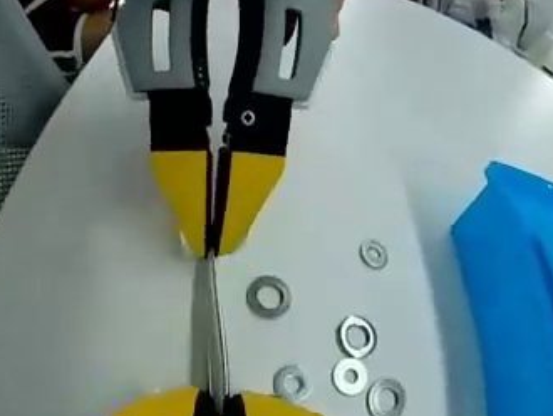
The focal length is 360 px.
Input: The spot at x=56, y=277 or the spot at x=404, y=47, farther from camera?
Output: the spot at x=404, y=47
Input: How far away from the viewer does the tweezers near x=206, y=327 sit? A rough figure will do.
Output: 134 millimeters
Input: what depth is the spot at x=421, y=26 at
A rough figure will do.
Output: 478 millimeters
